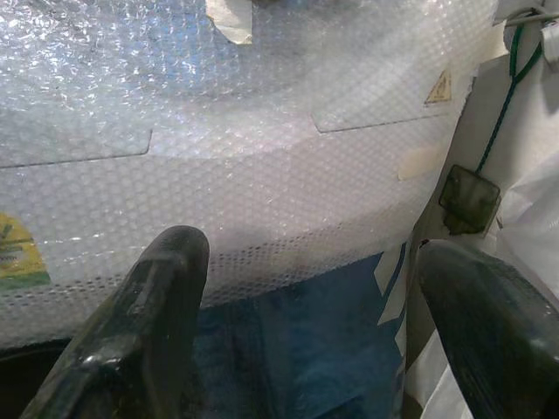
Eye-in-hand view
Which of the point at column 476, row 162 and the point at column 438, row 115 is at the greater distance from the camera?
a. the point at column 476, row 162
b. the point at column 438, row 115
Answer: a
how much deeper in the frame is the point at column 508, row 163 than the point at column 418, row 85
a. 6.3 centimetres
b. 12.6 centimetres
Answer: b
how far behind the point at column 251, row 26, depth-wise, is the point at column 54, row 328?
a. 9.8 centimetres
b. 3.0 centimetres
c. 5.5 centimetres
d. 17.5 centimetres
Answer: c
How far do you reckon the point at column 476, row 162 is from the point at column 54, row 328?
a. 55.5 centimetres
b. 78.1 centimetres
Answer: a
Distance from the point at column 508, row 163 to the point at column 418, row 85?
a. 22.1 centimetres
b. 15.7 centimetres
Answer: a
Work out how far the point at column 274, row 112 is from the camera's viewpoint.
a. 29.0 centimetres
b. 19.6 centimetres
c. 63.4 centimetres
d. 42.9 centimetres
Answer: a
